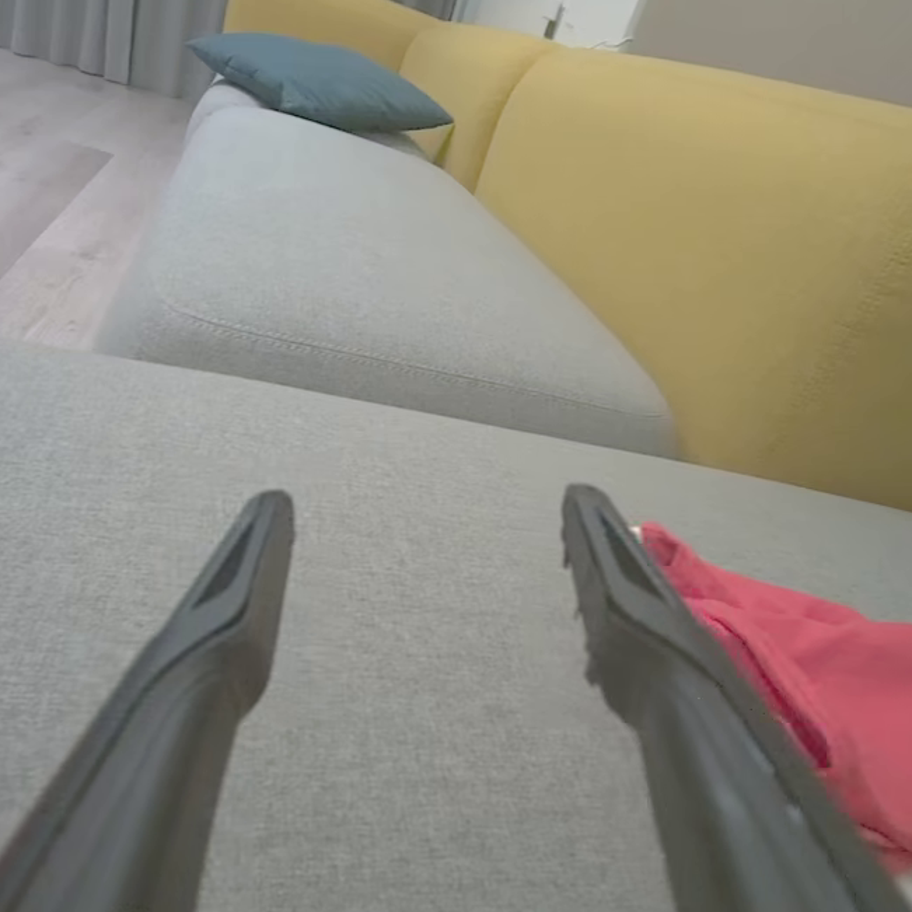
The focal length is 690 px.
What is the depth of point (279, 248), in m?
0.646
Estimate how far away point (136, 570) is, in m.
0.239
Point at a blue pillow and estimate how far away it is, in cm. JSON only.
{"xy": [327, 86], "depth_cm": 148.9}
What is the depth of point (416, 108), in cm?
161.7
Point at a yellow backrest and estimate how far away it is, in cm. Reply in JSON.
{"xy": [831, 254], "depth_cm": 62.3}
